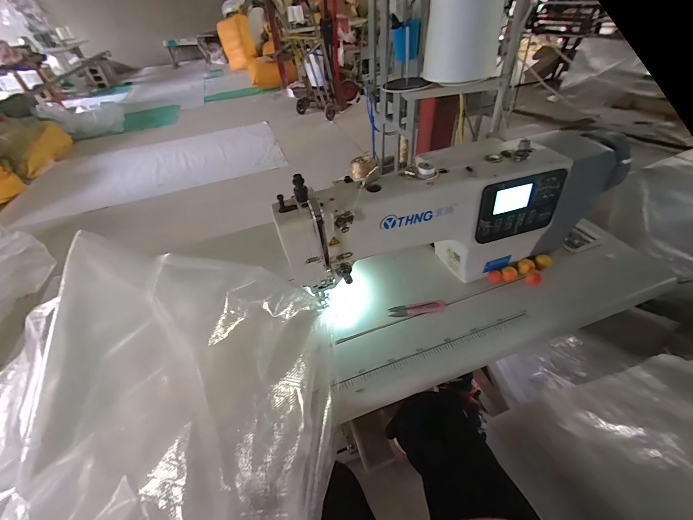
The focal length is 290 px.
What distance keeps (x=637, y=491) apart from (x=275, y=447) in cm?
69.6

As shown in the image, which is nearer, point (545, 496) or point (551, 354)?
point (545, 496)

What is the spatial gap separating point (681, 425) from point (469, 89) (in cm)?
93.3

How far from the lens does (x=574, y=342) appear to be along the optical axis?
2.938ft

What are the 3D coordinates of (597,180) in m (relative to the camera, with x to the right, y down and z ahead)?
(0.486, -0.155, 0.572)

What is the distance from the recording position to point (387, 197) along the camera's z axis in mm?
449

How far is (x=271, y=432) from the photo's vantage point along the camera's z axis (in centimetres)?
37.6

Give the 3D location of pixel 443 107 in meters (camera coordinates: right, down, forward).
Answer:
(0.322, -0.507, 0.979)

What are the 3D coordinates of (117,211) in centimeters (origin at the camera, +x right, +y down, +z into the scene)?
(-155.6, -33.1, 200.2)

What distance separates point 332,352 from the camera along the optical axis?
1.577ft

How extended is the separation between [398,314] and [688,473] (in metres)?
0.583

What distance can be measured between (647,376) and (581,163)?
0.543m

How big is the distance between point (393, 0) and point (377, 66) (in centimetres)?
35.2

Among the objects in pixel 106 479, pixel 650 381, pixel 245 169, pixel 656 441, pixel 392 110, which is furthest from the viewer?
pixel 245 169

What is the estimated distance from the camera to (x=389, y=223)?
0.429 m

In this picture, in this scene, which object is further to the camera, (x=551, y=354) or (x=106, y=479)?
(x=551, y=354)

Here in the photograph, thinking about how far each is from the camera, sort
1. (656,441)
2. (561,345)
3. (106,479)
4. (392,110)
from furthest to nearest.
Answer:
(392,110), (561,345), (656,441), (106,479)

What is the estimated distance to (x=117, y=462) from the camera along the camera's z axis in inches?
12.13

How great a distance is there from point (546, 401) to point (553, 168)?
52.5 cm

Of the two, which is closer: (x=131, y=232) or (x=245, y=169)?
(x=131, y=232)

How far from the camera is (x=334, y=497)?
0.540 meters

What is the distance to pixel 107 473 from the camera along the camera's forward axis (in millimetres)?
300

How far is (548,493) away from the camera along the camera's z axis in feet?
1.928
